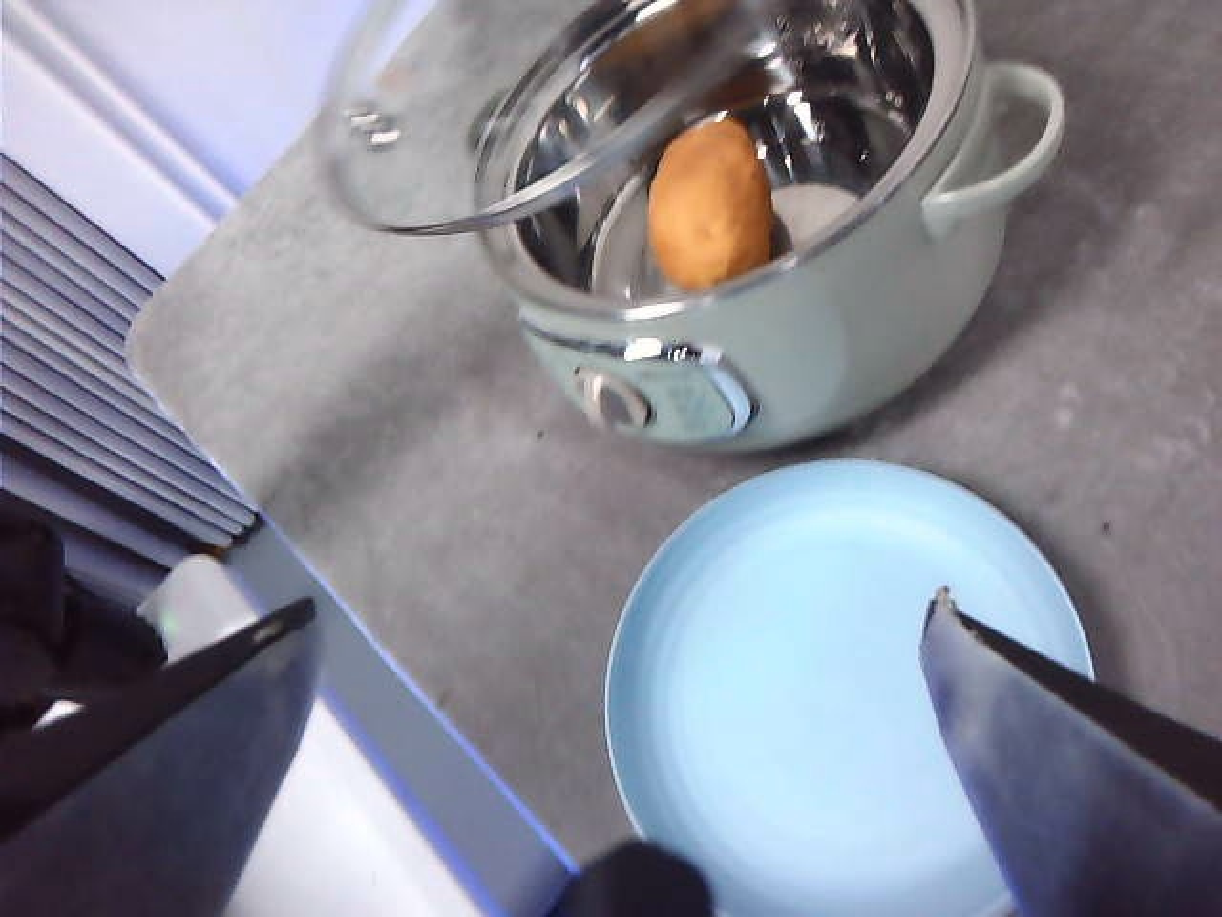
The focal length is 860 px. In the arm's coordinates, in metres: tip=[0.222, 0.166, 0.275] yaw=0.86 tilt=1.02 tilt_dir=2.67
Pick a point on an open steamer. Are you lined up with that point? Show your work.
Open steamer: pixel (804, 306)
Spot straight below the gripper: (864, 883)
Gap right in the picture ≈ 0.022 m (as if seen from straight overhead; perspective puts the point's pixel left of the landing spot)
Gap up in the picture ≈ 0.191 m
Picture right, in the arm's axes = (cos(yaw), sin(yaw)) = (cos(0.86), sin(0.86)) = (0.652, 0.758)
Picture up, in the arm's axes = (-sin(yaw), cos(yaw)) = (-0.758, 0.652)
Move = gap right × picture right + gap up × picture up = 0.022 × (0.652, 0.758) + 0.191 × (-0.758, 0.652) = (-0.130, 0.141) m
New position = tip + move = (0.222, 0.166) + (-0.130, 0.141) = (0.092, 0.307) m
Distance to move = √((-0.130)² + 0.141²) = 0.192 m
Lined up (within 0.02 m)? 0.192 ≥ 0.02, so no
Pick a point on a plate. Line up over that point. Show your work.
Plate: pixel (841, 688)
Spot straight below the gripper: (864, 883)
Gap right in the picture ≈ 0.002 m
Gap up in the picture ≈ 0.074 m
Picture right, in the arm's axes = (cos(yaw), sin(yaw)) = (cos(0.86), sin(0.86)) = (0.652, 0.758)
Picture up, in the arm's axes = (-sin(yaw), cos(yaw)) = (-0.758, 0.652)
Move = gap right × picture right + gap up × picture up = 0.002 × (0.652, 0.758) + 0.074 × (-0.758, 0.652) = (-0.055, 0.050) m
New position = tip + move = (0.222, 0.166) + (-0.055, 0.050) = (0.167, 0.216) m
Distance to move = √((-0.055)² + 0.050²) = 0.074 m
Lined up before moving (within 0.02 m)? 0.074 ≥ 0.02, so no
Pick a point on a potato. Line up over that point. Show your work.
Potato: pixel (711, 201)
Spot straight below the gripper: (864, 883)
Gap right in the picture ≈ -0.014 m
Gap up in the picture ≈ 0.273 m
Picture right, in the arm's axes = (cos(yaw), sin(yaw)) = (cos(0.86), sin(0.86)) = (0.652, 0.758)
Picture up, in the arm's axes = (-sin(yaw), cos(yaw)) = (-0.758, 0.652)
Move = gap right × picture right + gap up × picture up = -0.014 × (0.652, 0.758) + 0.273 × (-0.758, 0.652) = (-0.216, 0.167) m
New position = tip + move = (0.222, 0.166) + (-0.216, 0.167) = (0.006, 0.333) m
Distance to move = √((-0.216)² + 0.167²) = 0.273 m
Lined up before moving (within 0.02 m)? 0.273 ≥ 0.02, so no
